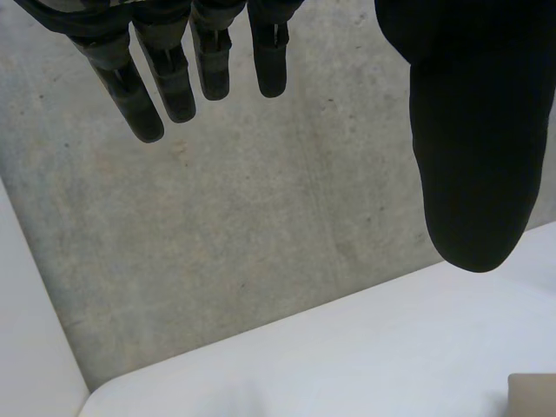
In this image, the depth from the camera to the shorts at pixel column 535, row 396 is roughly 36.9 centimeters.
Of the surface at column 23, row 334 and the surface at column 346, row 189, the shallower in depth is the surface at column 23, row 334.
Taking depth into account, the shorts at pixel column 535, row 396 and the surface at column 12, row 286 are 74.9 centimeters apart.
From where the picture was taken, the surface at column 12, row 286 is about 56.0 centimeters away.
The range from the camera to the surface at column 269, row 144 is 70.2 centimeters.
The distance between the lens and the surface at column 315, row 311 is 74.4 centimeters.
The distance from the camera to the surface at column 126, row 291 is 68.3 centimeters.
